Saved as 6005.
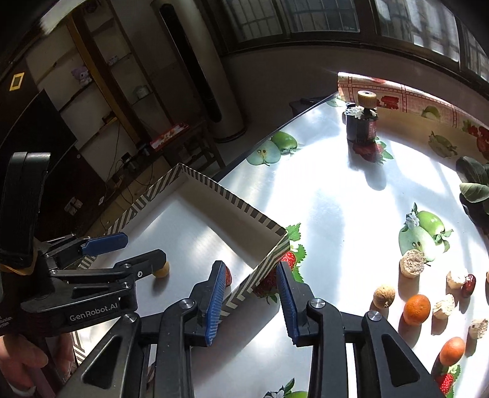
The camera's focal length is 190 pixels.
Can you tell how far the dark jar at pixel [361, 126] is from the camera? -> Its depth is about 10.2 inches.
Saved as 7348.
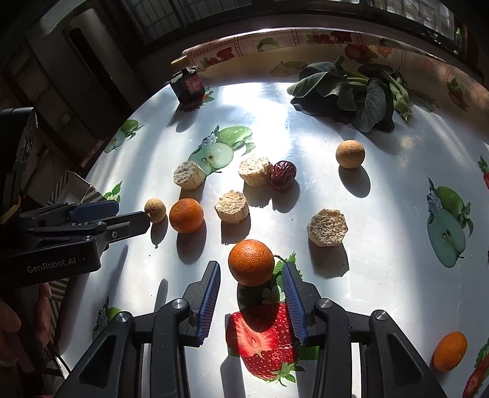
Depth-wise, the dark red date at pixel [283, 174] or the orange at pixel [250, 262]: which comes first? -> Pretty sure it's the orange.
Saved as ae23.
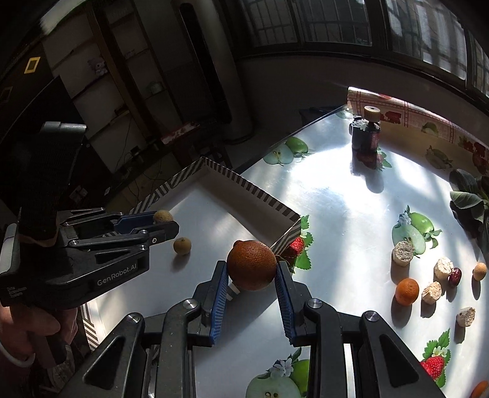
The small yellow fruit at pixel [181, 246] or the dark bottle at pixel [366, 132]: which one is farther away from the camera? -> I think the dark bottle.
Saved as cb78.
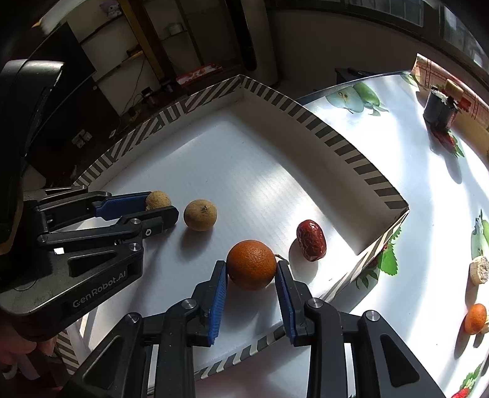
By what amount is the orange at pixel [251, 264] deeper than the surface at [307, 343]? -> The gap is 1.8 inches.
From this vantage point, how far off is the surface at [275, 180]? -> Roughly 6.5 inches from the viewpoint.
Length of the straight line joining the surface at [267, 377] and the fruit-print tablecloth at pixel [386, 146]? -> Estimated: 9.9 inches.
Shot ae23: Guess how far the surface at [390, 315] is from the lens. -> Its depth is about 5.4 inches.
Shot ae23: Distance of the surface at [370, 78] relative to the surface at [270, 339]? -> I'd say 55.0 inches.
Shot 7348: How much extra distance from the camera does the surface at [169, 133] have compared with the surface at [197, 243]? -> About 4.7 inches further away.
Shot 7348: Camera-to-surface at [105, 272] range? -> Roughly 6.9 inches.
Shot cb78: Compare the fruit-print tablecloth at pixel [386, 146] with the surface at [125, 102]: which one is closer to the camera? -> Should be the fruit-print tablecloth at pixel [386, 146].
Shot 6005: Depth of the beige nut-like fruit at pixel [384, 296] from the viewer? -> Approximately 4.8 inches.
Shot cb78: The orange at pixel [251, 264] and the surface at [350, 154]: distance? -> They're about 4.5 inches apart.
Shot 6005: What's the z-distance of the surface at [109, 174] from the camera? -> Estimated at 62.7 inches.
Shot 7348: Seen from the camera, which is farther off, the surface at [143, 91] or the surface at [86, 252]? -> The surface at [143, 91], it's more distant.
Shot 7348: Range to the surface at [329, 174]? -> Close to 6.5 inches.
